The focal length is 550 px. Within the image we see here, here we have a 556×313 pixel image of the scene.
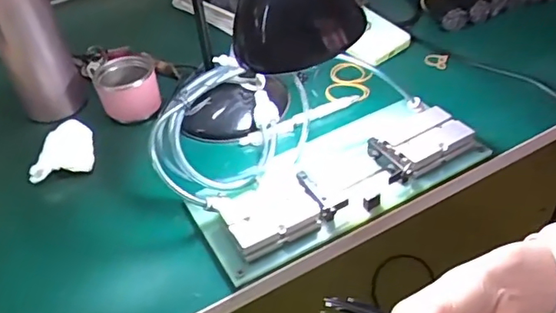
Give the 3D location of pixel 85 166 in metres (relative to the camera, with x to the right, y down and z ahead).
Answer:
(-0.205, 0.010, 0.585)

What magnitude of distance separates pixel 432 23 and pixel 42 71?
0.50m

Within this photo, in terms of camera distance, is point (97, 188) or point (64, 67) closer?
point (97, 188)

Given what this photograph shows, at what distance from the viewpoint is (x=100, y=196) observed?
568mm

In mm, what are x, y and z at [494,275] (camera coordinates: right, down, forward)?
(155, 85, 393)

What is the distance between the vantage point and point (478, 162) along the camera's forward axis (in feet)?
1.74

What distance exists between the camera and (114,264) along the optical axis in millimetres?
506

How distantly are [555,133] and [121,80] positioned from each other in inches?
19.06

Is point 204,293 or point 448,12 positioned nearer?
point 204,293

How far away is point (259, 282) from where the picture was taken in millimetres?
460

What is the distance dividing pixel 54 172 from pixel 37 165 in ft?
0.06

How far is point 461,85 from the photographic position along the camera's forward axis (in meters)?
0.65

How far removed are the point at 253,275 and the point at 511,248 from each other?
20.3 centimetres

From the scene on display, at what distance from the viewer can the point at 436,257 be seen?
1325mm

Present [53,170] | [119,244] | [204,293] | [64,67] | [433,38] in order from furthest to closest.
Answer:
[433,38], [64,67], [53,170], [119,244], [204,293]

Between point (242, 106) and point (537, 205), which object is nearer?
point (242, 106)

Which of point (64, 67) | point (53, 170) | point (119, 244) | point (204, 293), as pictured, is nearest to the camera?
point (204, 293)

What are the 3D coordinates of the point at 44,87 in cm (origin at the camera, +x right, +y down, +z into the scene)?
(-27.7, -8.2, 65.0)

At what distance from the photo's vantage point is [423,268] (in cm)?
131.4

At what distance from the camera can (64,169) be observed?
0.58 m

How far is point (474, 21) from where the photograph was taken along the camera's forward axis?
728 millimetres

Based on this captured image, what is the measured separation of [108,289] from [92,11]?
586mm

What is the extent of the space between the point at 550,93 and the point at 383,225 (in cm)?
26.4
